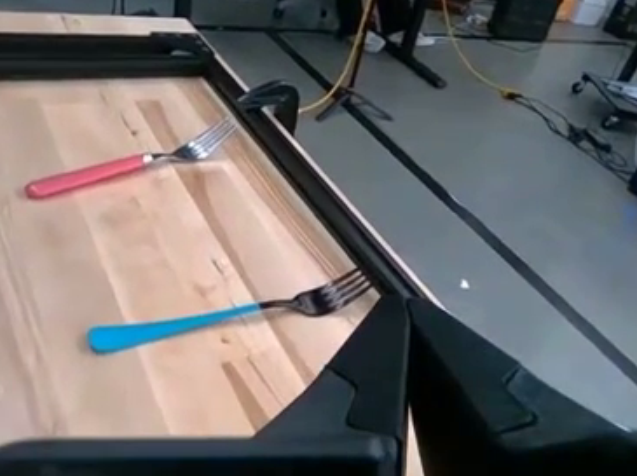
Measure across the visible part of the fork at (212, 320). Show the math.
Actual size ≈ 20.0 cm
Edges: (91, 347), (368, 286)
Size in pixels = √((368 - 91)² + (347 - 286)²) = 284 px
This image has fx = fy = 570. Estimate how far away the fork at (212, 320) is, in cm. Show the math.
Depth = focal length · actual size / size in pixels = 570 · 20.0 / 284 = 40.1 cm
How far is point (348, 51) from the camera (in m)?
3.434
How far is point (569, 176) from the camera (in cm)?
283.3
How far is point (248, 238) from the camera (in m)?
0.463
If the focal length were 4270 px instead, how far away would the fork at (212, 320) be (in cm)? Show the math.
Depth = focal length · actual size / size in pixels = 4270 · 20.0 / 284 = 300.7 cm
